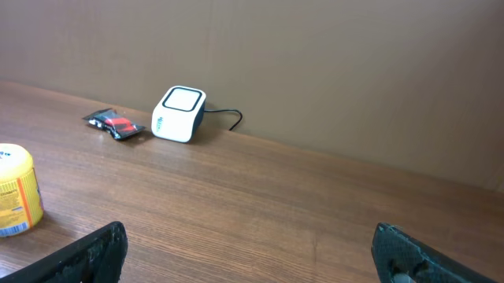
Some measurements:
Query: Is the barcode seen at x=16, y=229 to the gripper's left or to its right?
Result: left
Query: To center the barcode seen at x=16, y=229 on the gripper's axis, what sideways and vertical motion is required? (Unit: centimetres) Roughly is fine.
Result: left: 26 cm, then down: 13 cm
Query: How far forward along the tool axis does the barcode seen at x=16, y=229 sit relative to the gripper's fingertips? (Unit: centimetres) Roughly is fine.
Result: about 14 cm
